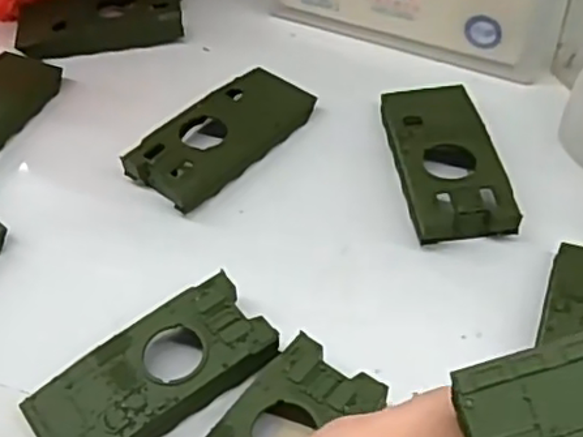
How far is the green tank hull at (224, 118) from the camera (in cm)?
40.1
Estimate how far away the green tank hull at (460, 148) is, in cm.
37.7
